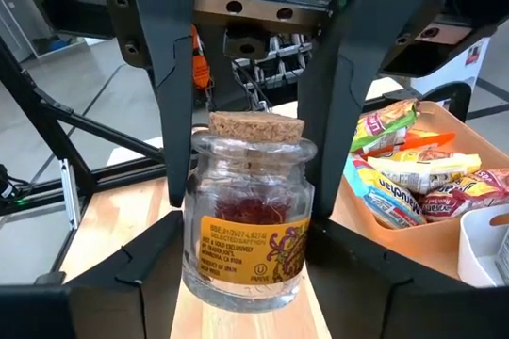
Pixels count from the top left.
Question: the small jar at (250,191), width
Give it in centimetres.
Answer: 3.8 cm

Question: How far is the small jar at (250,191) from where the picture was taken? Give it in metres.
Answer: 0.088 m

